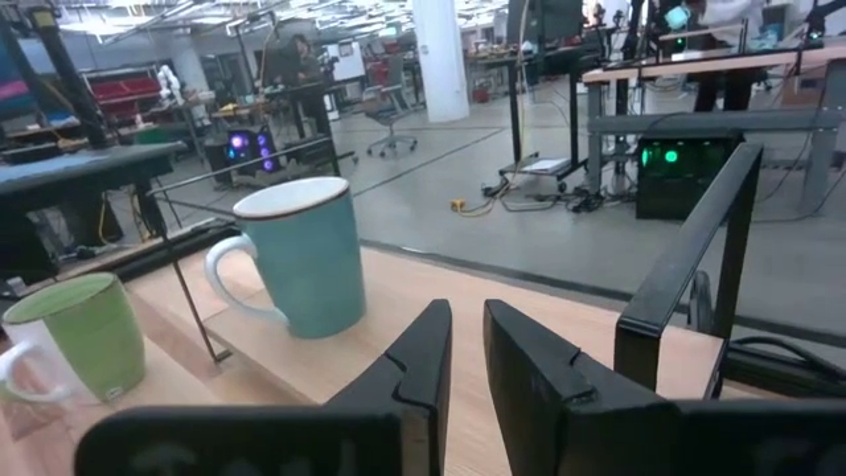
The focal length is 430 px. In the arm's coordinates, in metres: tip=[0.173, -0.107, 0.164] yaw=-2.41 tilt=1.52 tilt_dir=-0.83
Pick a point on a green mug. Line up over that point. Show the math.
Green mug: pixel (72, 329)
Going straight down, the gripper lands: below the picture
Gap right in the picture ≈ -0.321 m
Gap up in the picture ≈ 0.202 m
Picture right, in the arm's axes = (cos(yaw), sin(yaw)) = (cos(-2.41), sin(-2.41)) = (-0.744, -0.668)
Picture up, in the arm's axes = (-sin(yaw), cos(yaw)) = (0.668, -0.744)
Move = gap right × picture right + gap up × picture up = -0.321 × (-0.744, -0.668) + 0.202 × (0.668, -0.744) = (0.374, 0.064) m
New position = tip + move = (0.173, -0.107) + (0.374, 0.064) = (0.547, -0.043) m
Length of the move = √(0.374² + 0.064²) = 0.379 m
Already lined up (within 0.02 m)? 0.379 ≥ 0.02, so no
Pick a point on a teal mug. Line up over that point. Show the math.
Teal mug: pixel (298, 238)
Going straight down, the gripper lands: below the picture
Gap right in the picture ≈ -0.118 m
Gap up in the picture ≈ 0.215 m
Picture right, in the arm's axes = (cos(yaw), sin(yaw)) = (cos(-2.41), sin(-2.41)) = (-0.744, -0.668)
Picture up, in the arm's axes = (-sin(yaw), cos(yaw)) = (0.668, -0.744)
Move = gap right × picture right + gap up × picture up = -0.118 × (-0.744, -0.668) + 0.215 × (0.668, -0.744) = (0.231, -0.081) m
New position = tip + move = (0.173, -0.107) + (0.231, -0.081) = (0.404, -0.188) m
Length of the move = √(0.231² + (-0.081)²) = 0.245 m
Already lined up (within 0.02 m)? 0.245 ≥ 0.02, so no
